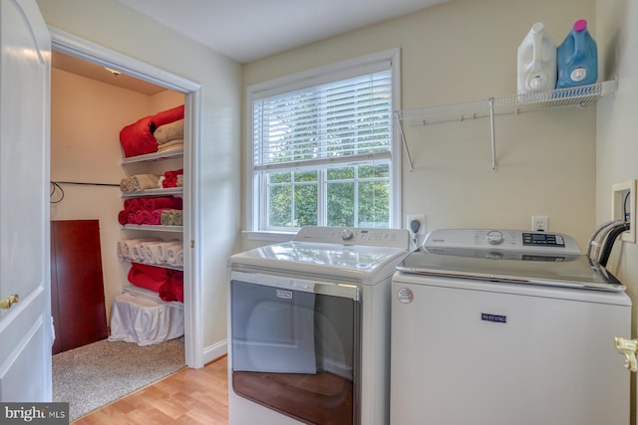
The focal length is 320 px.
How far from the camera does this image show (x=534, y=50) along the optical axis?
1317 millimetres

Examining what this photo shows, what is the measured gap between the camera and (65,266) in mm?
2668

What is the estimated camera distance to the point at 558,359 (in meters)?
0.95

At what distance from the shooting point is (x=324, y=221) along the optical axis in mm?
2299

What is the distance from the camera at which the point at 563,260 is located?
4.07 feet

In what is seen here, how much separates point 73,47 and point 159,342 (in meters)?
2.27

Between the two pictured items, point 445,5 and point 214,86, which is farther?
point 214,86

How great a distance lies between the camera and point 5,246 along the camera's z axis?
3.19ft

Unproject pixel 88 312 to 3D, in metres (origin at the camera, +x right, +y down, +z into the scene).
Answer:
(-2.01, 0.87, 2.77)

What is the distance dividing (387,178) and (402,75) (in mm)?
634

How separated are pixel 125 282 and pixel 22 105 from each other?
2.45 meters

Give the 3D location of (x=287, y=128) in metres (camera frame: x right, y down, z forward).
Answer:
(-0.24, -0.65, 2.46)

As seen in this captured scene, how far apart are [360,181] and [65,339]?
270 cm

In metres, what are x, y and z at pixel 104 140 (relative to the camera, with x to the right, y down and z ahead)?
(-2.04, -0.68, 3.02)

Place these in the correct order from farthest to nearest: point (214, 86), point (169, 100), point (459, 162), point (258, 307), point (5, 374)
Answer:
point (169, 100), point (214, 86), point (459, 162), point (258, 307), point (5, 374)

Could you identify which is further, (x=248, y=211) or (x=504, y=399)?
(x=248, y=211)

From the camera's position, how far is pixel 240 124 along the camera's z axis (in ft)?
8.73

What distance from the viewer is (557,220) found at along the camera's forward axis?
1566 mm

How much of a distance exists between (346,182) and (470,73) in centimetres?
97

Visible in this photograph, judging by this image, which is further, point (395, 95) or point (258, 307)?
point (395, 95)

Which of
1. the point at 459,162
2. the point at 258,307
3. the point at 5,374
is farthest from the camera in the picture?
the point at 459,162

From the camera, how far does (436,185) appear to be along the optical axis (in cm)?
185

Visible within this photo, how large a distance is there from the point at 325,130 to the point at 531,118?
1229mm
